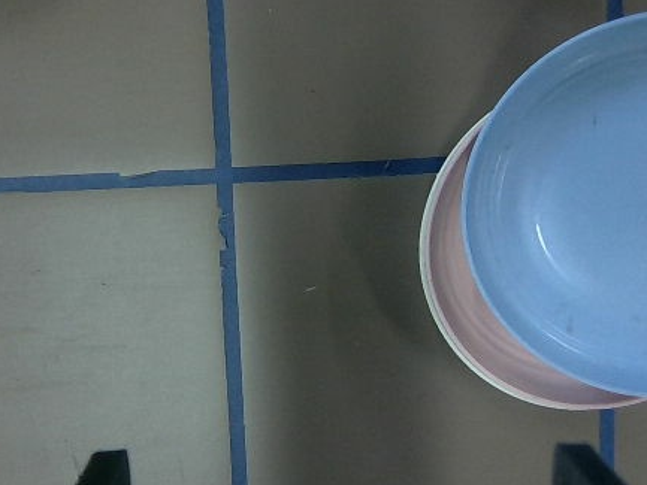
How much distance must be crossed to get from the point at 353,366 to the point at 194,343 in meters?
0.10

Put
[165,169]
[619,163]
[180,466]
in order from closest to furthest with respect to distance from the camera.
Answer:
[619,163]
[165,169]
[180,466]

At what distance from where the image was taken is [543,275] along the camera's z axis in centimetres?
41.0

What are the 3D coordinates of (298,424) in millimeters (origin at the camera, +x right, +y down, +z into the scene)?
(-17, 119, 458)

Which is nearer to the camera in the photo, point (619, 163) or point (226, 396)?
point (619, 163)

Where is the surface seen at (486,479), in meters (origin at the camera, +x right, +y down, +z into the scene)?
(0.107, 0.157, 0.472)

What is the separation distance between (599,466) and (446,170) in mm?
288

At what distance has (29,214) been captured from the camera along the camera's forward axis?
42.5cm

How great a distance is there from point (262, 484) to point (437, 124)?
260mm

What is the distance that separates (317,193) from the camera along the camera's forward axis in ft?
1.43

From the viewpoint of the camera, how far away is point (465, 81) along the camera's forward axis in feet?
1.41

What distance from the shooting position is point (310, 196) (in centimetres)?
43.5

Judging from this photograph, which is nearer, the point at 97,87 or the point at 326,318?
the point at 97,87

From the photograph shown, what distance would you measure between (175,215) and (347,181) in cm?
11.0

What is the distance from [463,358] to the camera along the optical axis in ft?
1.41

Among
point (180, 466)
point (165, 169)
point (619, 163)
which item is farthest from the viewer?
point (180, 466)

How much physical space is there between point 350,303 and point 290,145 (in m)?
0.11

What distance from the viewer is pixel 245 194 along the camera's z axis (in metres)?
0.43

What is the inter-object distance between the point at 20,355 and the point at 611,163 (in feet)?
1.25

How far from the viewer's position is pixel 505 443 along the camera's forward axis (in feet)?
1.54

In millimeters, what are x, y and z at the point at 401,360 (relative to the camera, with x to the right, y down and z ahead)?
(50, 76, 456)

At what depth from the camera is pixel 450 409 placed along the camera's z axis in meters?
0.46
